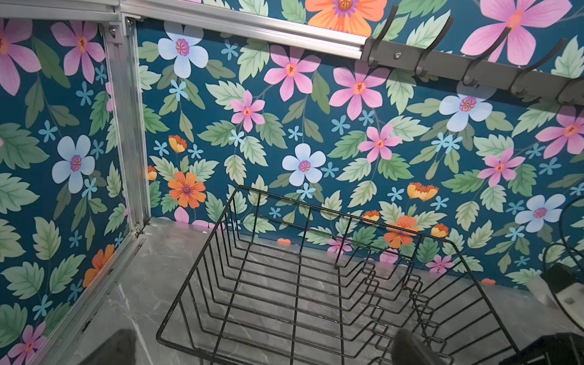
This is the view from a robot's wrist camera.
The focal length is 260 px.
Depth estimate for the point at (x=57, y=293), please. Answer in cm.
roughly 37.7 cm
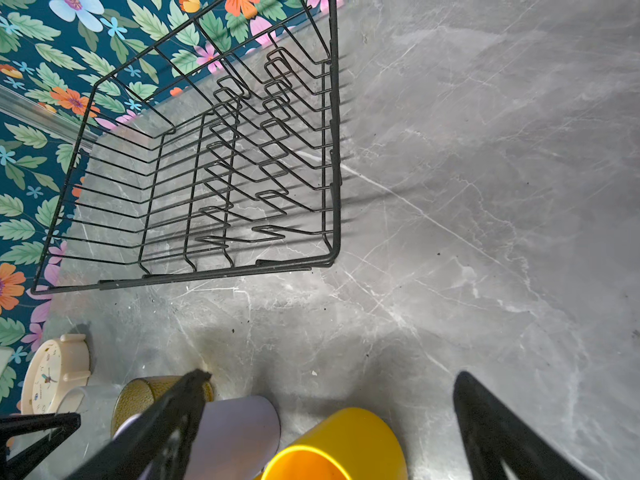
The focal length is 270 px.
Depth estimate for the point at (x=596, y=58), please. Answer in cm.
roughly 22.7 cm
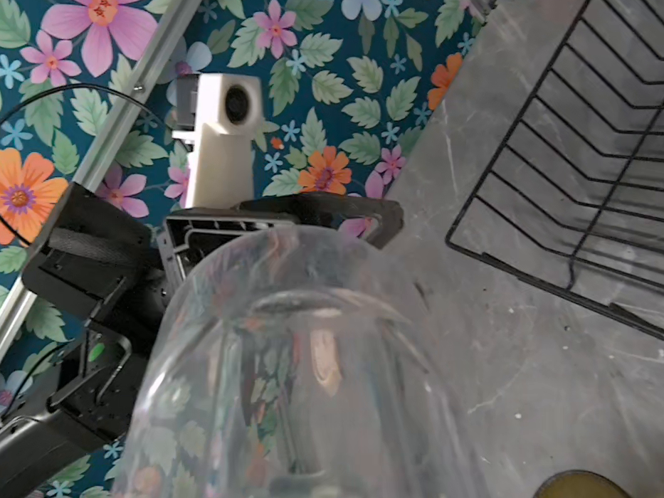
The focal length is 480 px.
Depth estimate for the point at (x=120, y=352), please. Answer in cm.
roughly 32.8 cm
